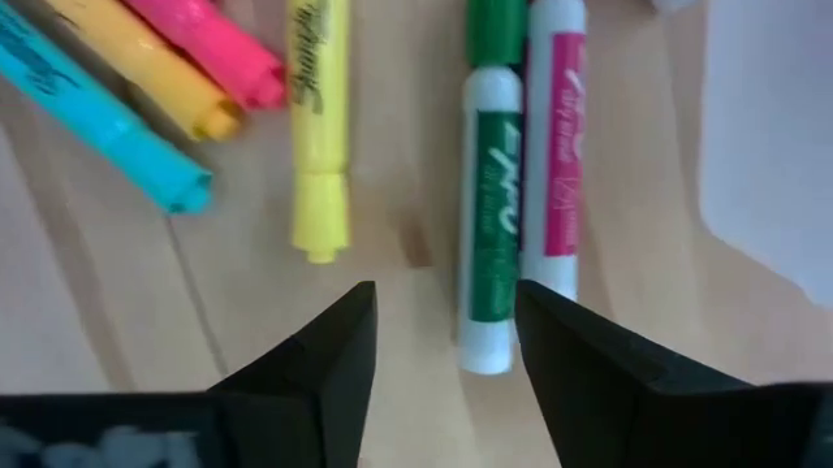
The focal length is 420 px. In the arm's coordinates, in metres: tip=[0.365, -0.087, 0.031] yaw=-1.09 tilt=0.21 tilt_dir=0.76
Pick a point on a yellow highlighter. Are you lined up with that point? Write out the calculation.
Yellow highlighter: at (320, 117)
Going straight down, the gripper lands at: (450, 269)
Gap right in the picture: about -0.039 m
Gap up in the picture: about 0.049 m
Picture right, in the arm's axes = (cos(yaw), sin(yaw)) = (cos(-1.09), sin(-1.09)) = (0.462, -0.887)
Picture up, in the arm's axes = (-sin(yaw), cos(yaw)) = (0.887, 0.462)
Move = gap right * picture right + gap up * picture up = -0.039 * (0.462, -0.887) + 0.049 * (0.887, 0.462) = (0.025, 0.057) m
New position = tip + move = (0.365, -0.087) + (0.025, 0.057) = (0.390, -0.030) m
Length of the move = sqrt(0.025^2 + 0.057^2) = 0.062 m
Lined up (within 0.02 m)? 0.062 >= 0.02, so no
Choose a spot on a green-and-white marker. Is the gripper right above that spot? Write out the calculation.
Green-and-white marker: at (491, 196)
Going straight down, the gripper lands at: (450, 269)
Gap right in the picture: about 0.011 m
Gap up in the picture: about 0.026 m
Picture right, in the arm's axes = (cos(yaw), sin(yaw)) = (cos(-1.09), sin(-1.09)) = (0.462, -0.887)
Picture up, in the arm's axes = (-sin(yaw), cos(yaw)) = (0.887, 0.462)
Move = gap right * picture right + gap up * picture up = 0.011 * (0.462, -0.887) + 0.026 * (0.887, 0.462) = (0.028, 0.002) m
New position = tip + move = (0.365, -0.087) + (0.028, 0.002) = (0.393, -0.085) m
Length of the move = sqrt(0.028^2 + 0.002^2) = 0.028 m
Lined up (within 0.02 m)? 0.028 >= 0.02, so no
